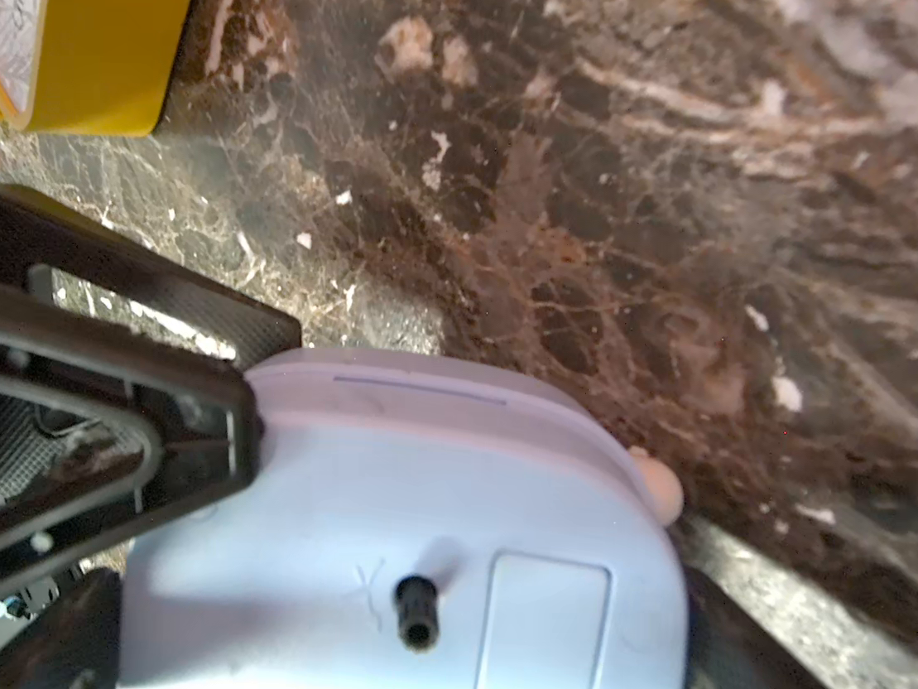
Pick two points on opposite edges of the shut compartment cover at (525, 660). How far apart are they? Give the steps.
True span ≈ 1.6 cm
Edge pixels: (481, 654), (595, 671)
Span in pixels = √((595 - 481)² + (671 - 654)²) = 115 px
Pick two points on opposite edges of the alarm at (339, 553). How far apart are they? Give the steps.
True span ≈ 7.7 cm
Edge pixels: (131, 553), (676, 553)
Span in pixels = 676 - 131 = 545 px
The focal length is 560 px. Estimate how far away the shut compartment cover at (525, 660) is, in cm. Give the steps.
Depth = focal length × true span / span in pixels = 560 × 1.6 / 115 = 7.8 cm
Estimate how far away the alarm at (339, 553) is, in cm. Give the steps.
Depth = focal length × true span / span in pixels = 560 × 7.7 / 545 = 7.9 cm
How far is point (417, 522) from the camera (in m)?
0.078
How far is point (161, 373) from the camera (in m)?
0.075
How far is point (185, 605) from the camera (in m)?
0.080
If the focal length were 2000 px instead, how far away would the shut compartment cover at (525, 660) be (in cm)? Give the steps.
Depth = focal length × true span / span in pixels = 2000 × 1.6 / 115 = 27.8 cm
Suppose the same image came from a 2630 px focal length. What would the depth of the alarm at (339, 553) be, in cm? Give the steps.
Depth = focal length × true span / span in pixels = 2630 × 7.7 / 545 = 37.2 cm
